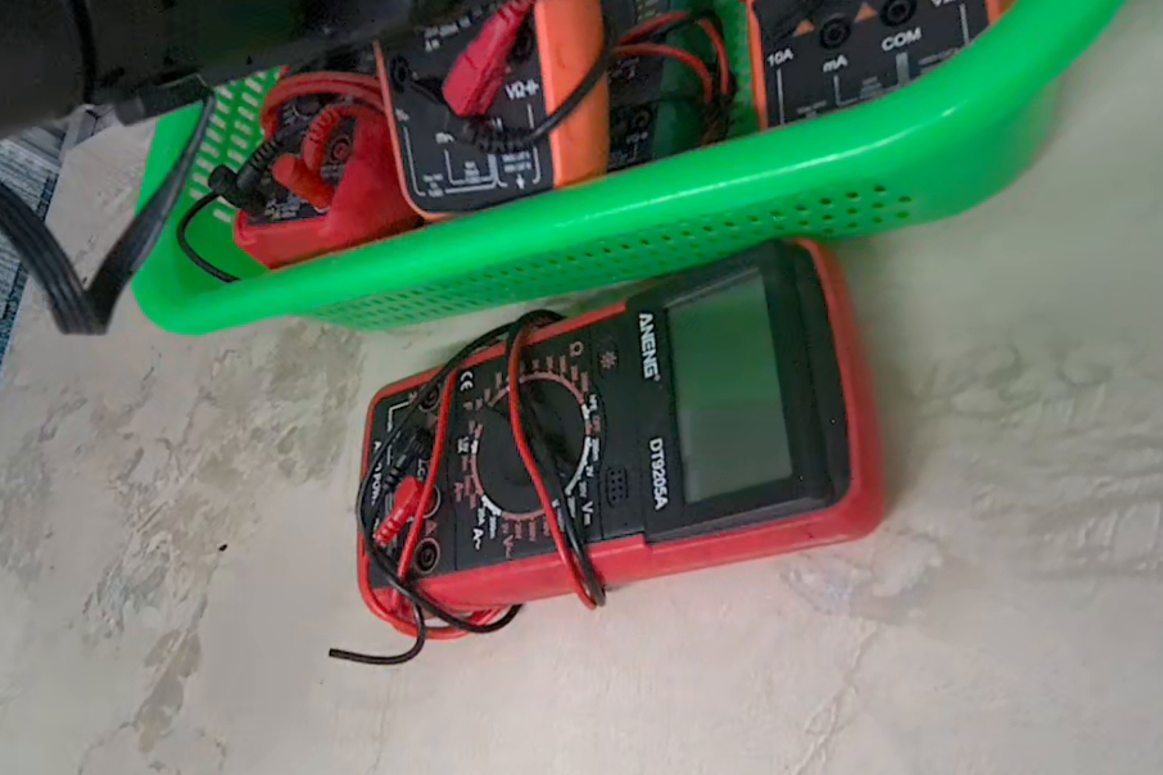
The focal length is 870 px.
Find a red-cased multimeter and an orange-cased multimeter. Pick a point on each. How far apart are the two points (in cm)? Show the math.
Red-cased multimeter: at (612, 447), depth: about 27.7 cm
Orange-cased multimeter: at (512, 108), depth: about 25.3 cm
Gap across the image: about 9.8 cm
Depth gap = 27.7 - 25.3 = 2.4 cm
Distance = sqrt(gap across the image^2 + depth gap^2) = sqrt(9.8^2 + 2.4^2) = 10.1 cm
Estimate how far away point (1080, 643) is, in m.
0.218
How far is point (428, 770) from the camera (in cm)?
32.2
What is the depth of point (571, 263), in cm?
29.8
